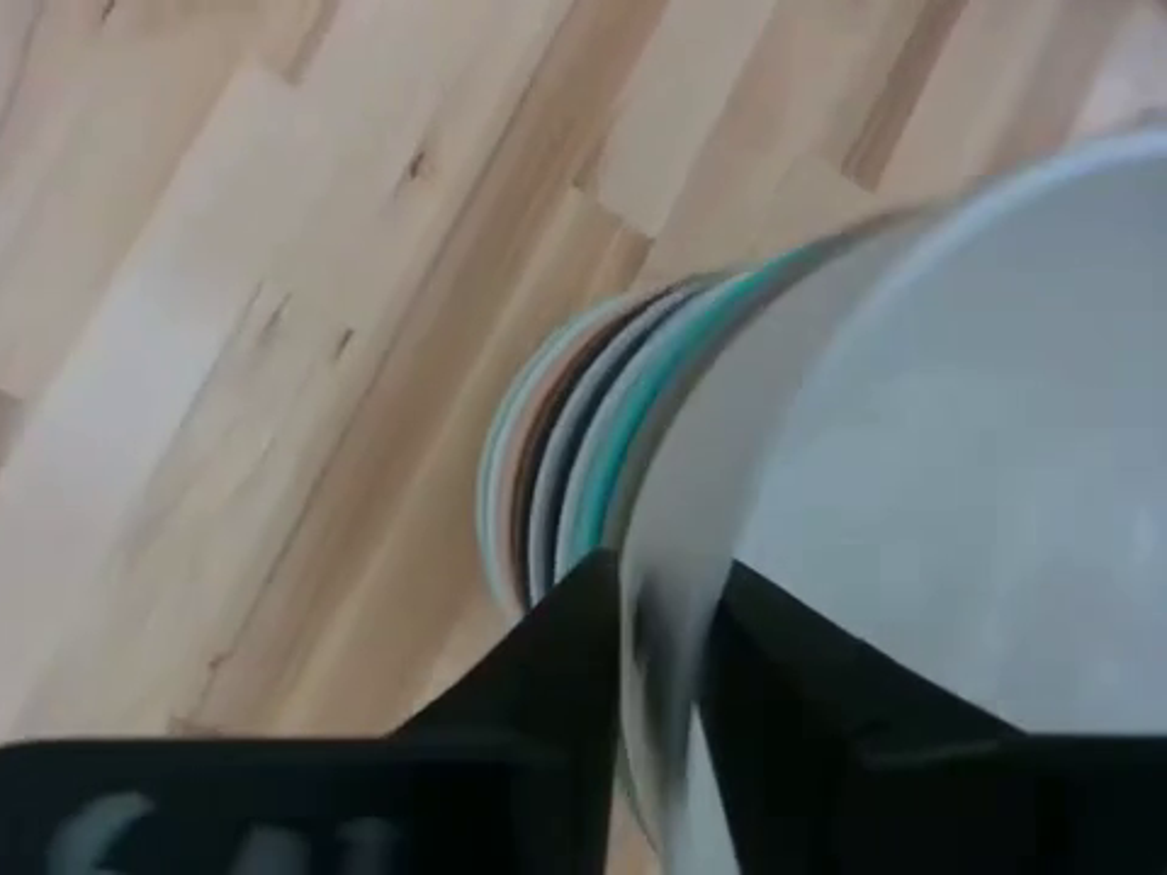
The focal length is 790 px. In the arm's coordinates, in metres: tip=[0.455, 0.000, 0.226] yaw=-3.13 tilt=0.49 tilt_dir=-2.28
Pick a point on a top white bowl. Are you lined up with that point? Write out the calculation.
Top white bowl: pixel (1056, 463)
Going straight down, the gripper lands at: (420, 498)
Error right in the image ≈ 0.097 m
Error up in the image ≈ 0.016 m
Image right, in the arm's axes = (cos(yaw), sin(yaw)) = (cos(-3.13), sin(-3.13)) = (-1.000, -0.012)
Image up, in the arm's axes = (-sin(yaw), cos(yaw)) = (0.012, -1.000)
Move = error right × image right + error up × image up = 0.097 × (-1.000, -0.012) + 0.016 × (0.012, -1.000) = (-0.097, -0.017) m
Goal = tip + move = (0.455, 0.000) + (-0.097, -0.017) = (0.358, -0.017) m
Length of the move = √((-0.097)² + (-0.017)²) = 0.098 m
Lined up (within 0.02 m)? 0.098 ≥ 0.02, so no
